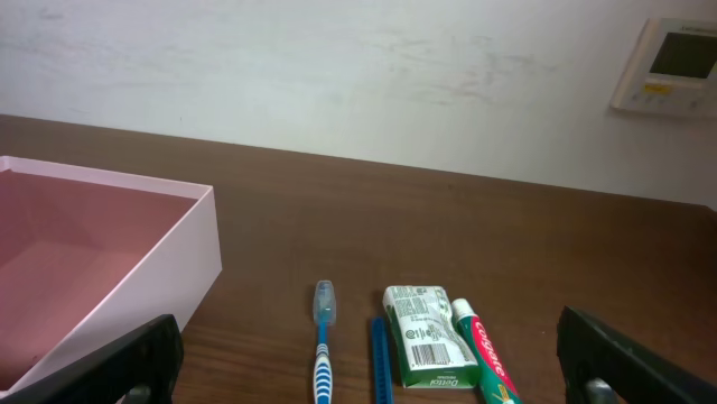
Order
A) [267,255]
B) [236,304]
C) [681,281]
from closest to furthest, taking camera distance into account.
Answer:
[236,304], [267,255], [681,281]

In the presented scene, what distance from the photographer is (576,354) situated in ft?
0.28

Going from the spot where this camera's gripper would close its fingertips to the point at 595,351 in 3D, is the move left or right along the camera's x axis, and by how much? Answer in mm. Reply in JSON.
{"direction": "right", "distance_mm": 52}

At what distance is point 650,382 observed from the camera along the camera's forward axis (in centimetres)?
6.4

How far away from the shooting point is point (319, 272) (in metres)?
0.37

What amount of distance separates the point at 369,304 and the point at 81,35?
61.4 cm

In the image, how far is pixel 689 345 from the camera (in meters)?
0.33

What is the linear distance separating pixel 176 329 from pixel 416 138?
0.54 m

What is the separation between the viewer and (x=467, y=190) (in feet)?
1.87

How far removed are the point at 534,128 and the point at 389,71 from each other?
24.7 centimetres

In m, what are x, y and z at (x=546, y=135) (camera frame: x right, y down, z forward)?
(0.303, -0.104, 0.574)

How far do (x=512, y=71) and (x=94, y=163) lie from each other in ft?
2.05

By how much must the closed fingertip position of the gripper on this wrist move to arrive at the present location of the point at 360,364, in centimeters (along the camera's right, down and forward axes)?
(0.4, 9.1, 18.4)

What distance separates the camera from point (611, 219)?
53.2 cm

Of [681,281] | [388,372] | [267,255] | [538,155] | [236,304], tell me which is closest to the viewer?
[388,372]

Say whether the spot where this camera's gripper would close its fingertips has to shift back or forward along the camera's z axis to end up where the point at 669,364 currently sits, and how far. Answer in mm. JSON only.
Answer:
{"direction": "back", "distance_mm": 28}

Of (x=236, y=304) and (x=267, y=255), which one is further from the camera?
(x=267, y=255)

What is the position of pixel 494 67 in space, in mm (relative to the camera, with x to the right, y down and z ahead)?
(205, -195, 533)

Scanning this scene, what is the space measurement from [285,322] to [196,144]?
1.389ft

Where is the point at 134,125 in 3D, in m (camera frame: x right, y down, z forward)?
(-0.387, -0.133, 0.633)

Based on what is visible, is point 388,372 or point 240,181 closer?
point 388,372

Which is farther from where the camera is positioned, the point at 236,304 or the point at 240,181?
the point at 240,181

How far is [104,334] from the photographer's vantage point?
0.634 feet

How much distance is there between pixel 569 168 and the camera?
59.8 centimetres

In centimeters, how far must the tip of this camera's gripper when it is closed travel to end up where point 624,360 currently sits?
5.8

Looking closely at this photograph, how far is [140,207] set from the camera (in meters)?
0.33
